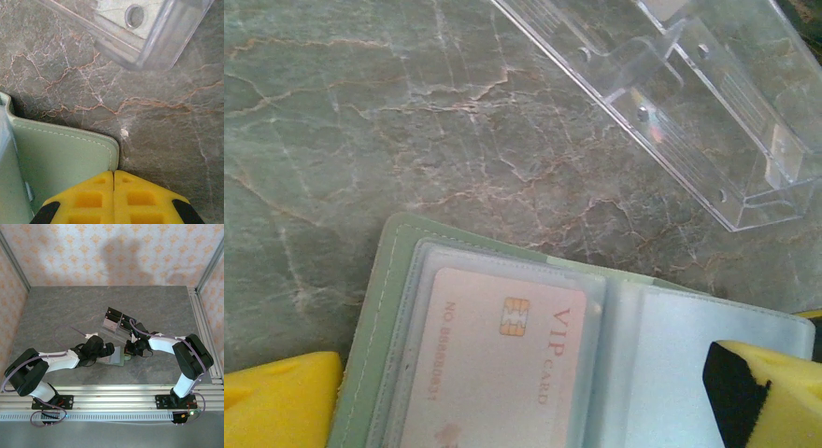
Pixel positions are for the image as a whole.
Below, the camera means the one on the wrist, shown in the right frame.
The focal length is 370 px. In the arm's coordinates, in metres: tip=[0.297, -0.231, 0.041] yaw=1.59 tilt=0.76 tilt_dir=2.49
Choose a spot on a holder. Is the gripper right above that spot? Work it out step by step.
Holder: pixel (383, 308)
Going straight down, the gripper lands at: (498, 350)
Offset right in the image ≈ -0.031 m
Offset up in the image ≈ 0.013 m
Image right, in the arm's axes = (cos(yaw), sin(yaw)) = (cos(1.59), sin(1.59)) = (-0.019, 1.000)
Image up, in the arm's axes = (-sin(yaw), cos(yaw)) = (-1.000, -0.019)
Move = offset right × image right + offset up × image up = -0.031 × (-0.019, 1.000) + 0.013 × (-1.000, -0.019) = (-0.012, -0.031) m
New position = tip + move = (0.297, -0.231) + (-0.012, -0.031) = (0.285, -0.262) m
Distance to move = √((-0.012)² + (-0.031)²) = 0.033 m
Lined up (within 0.02 m)? 0.033 ≥ 0.02, so no
